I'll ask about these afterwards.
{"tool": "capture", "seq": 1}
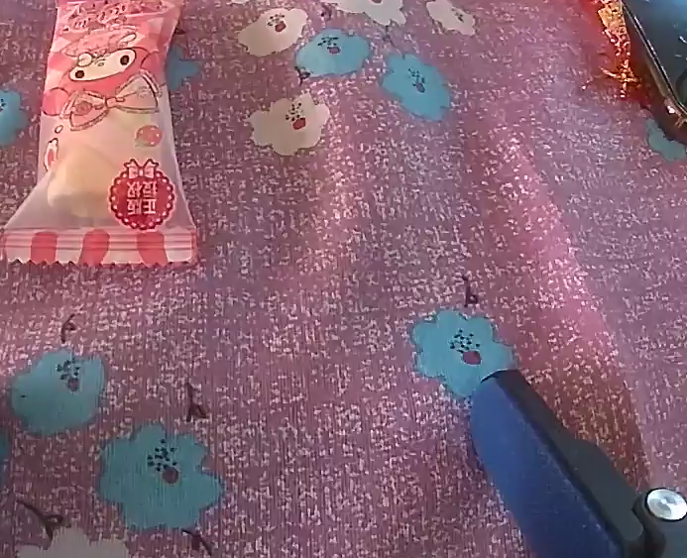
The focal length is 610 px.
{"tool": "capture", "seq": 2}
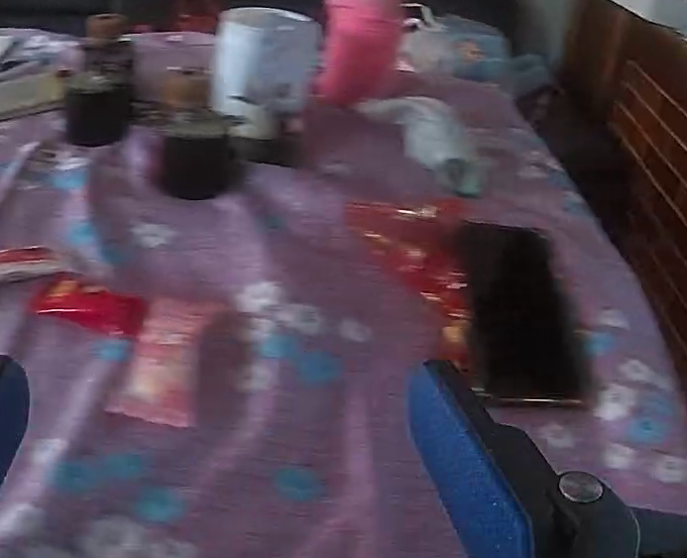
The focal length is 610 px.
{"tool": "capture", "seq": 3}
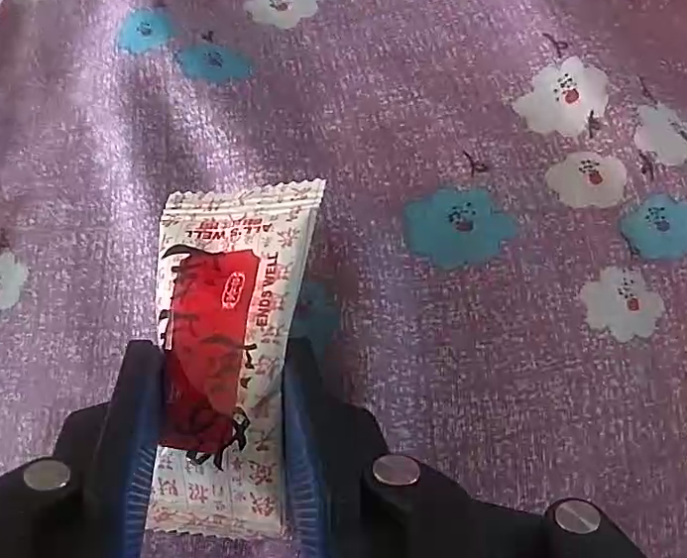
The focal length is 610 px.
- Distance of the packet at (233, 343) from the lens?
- 12.2 cm
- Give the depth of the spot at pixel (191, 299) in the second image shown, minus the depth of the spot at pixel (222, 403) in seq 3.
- 24.6 cm
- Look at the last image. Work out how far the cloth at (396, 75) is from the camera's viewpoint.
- 17.2 cm
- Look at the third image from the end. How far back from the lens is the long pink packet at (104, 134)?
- 12.2 cm
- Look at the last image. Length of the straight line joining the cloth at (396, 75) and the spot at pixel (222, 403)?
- 10.7 cm
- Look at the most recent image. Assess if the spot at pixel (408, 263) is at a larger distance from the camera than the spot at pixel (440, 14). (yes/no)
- no
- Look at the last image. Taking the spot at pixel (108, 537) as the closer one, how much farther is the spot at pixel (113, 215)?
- 8.7 cm
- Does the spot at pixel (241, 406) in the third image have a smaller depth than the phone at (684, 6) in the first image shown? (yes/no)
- yes
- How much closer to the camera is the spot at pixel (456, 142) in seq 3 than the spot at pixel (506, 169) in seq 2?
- 39.4 cm
